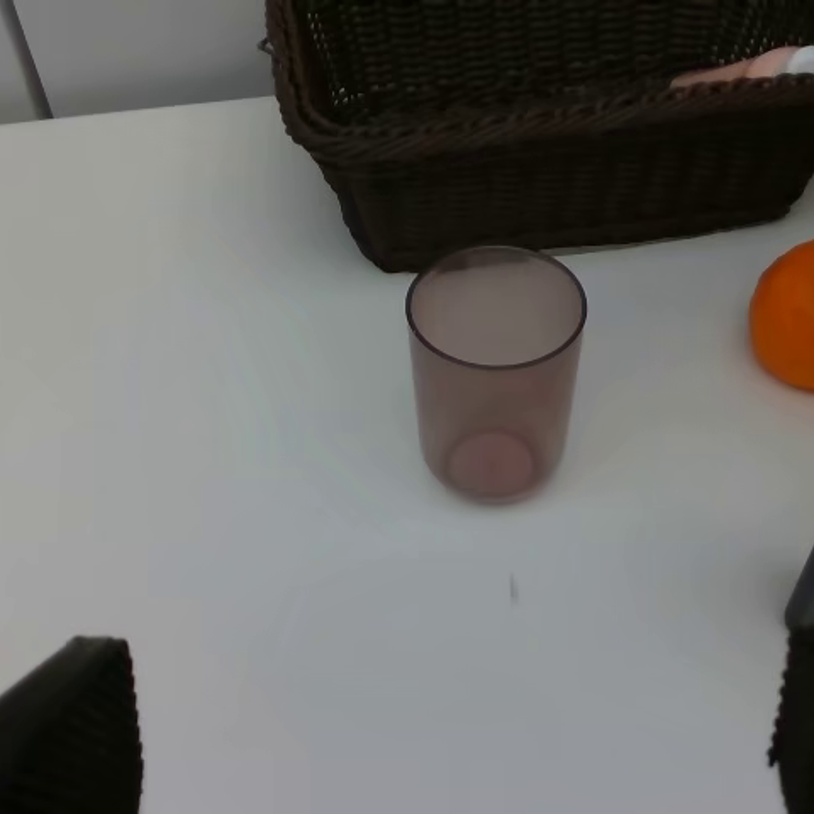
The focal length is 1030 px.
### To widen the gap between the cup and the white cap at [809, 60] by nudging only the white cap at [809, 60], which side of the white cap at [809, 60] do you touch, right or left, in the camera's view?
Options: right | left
left

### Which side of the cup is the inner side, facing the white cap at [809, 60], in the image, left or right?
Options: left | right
right

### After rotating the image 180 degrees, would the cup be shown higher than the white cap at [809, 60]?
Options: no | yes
yes

